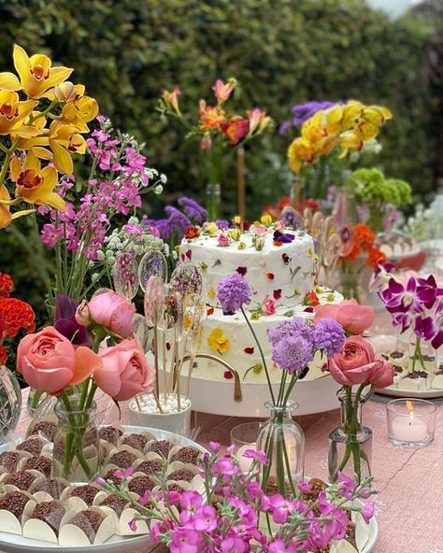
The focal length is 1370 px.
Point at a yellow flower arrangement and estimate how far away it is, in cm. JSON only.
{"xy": [335, 132], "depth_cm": 247.7}
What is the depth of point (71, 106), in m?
1.58
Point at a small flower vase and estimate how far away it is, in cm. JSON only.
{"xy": [350, 440], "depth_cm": 166.8}
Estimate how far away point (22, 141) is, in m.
1.57
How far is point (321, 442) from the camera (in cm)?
186.7
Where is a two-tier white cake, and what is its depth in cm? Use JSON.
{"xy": [267, 307], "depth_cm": 191.3}
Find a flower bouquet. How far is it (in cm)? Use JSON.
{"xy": [292, 368], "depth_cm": 149.1}
